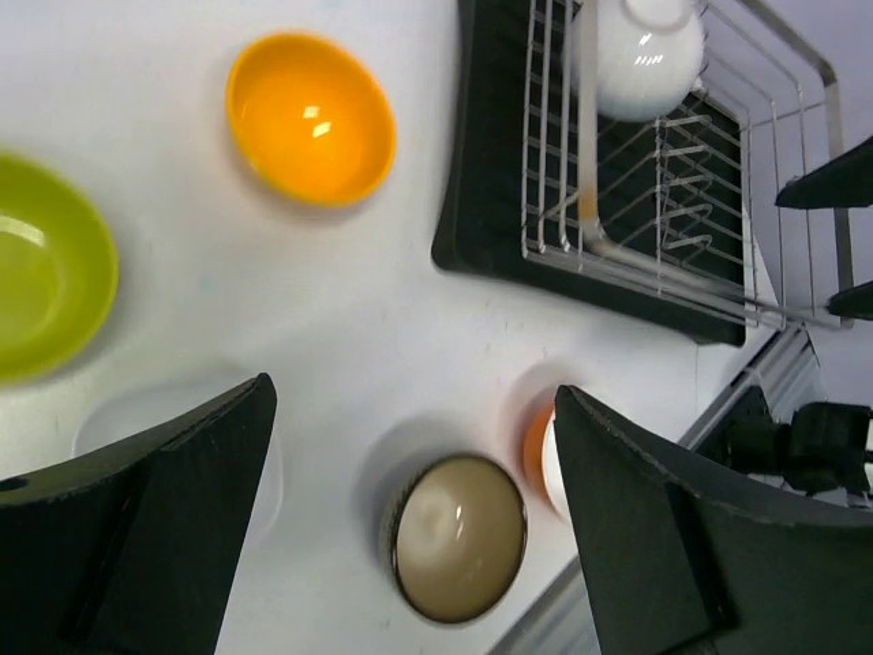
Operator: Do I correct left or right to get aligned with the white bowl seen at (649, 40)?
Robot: The white bowl seen at (649, 40)? right.
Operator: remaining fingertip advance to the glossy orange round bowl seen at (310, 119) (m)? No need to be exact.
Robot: About 0.27 m along the axis.
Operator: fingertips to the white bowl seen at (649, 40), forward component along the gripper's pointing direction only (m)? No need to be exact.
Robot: Around 0.35 m to go.
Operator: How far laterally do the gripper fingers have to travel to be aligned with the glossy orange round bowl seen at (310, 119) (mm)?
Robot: 84 mm to the left or so.
